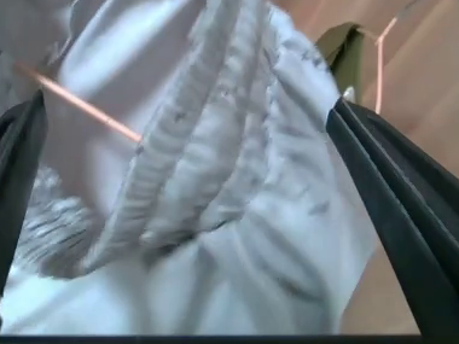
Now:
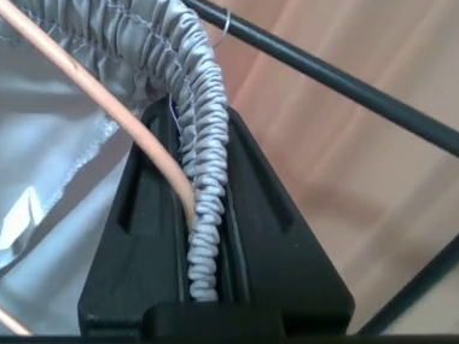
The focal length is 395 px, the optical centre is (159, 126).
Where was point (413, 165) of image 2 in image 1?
out of view
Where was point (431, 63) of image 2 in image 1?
out of view
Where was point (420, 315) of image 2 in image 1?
out of view
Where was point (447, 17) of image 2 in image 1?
out of view
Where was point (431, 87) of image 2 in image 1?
out of view
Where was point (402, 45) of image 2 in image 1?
out of view
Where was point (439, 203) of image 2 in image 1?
out of view
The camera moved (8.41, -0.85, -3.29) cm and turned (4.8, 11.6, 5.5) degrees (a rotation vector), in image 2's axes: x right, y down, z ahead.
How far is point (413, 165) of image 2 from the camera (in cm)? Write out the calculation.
Match in image 1: out of view, so can't triangulate
Depth ~ 61.2 cm
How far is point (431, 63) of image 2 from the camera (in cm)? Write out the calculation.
Match in image 1: out of view, so can't triangulate
Depth ~ 55.0 cm
